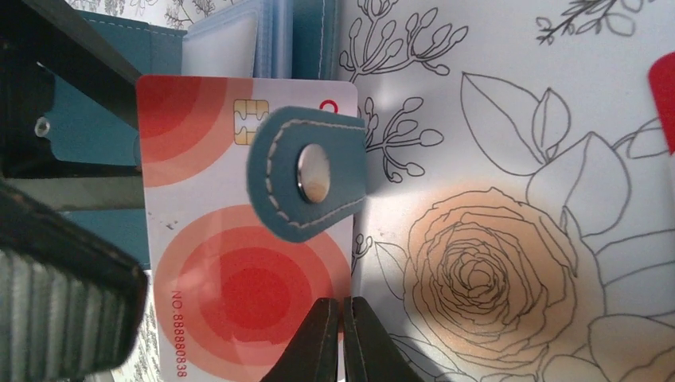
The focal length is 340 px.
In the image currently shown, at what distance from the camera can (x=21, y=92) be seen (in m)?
0.090

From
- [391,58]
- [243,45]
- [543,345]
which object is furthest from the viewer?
[243,45]

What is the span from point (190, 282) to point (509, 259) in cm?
7.8

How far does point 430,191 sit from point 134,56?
0.133 meters

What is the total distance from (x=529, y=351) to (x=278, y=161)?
2.44 inches

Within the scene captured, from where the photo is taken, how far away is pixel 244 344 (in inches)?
3.81

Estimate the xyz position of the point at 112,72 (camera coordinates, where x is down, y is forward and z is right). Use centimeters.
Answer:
(-3.0, 8.2, -5.5)

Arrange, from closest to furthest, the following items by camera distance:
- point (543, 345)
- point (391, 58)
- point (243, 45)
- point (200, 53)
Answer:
1. point (543, 345)
2. point (391, 58)
3. point (243, 45)
4. point (200, 53)

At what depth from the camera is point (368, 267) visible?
9.4 cm

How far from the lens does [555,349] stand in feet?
0.212

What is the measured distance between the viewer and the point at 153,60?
0.466ft

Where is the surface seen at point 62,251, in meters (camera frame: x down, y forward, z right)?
(0.006, 0.038, -0.031)

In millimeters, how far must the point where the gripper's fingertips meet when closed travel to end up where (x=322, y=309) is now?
16

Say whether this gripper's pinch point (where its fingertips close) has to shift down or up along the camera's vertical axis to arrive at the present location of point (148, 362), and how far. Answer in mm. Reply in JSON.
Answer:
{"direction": "down", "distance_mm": 75}

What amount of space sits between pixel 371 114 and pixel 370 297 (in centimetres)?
5.0

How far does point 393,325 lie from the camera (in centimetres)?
9.0

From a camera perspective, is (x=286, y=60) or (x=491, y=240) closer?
(x=491, y=240)

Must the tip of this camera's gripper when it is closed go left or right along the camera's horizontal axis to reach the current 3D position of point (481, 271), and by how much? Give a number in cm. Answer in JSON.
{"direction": "right", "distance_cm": 2.9}

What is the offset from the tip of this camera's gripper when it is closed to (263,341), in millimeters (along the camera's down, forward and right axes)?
(8, 2, -24)

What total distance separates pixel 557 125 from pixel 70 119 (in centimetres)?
15.8

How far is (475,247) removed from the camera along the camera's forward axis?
7.4 centimetres

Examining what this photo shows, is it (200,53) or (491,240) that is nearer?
(491,240)

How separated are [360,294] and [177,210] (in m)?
0.054

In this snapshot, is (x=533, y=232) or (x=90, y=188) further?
(x=90, y=188)

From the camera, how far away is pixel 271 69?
10.2cm

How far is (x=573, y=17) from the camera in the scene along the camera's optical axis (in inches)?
2.37

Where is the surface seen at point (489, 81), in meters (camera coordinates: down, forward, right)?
(-0.023, 0.071, 0.031)
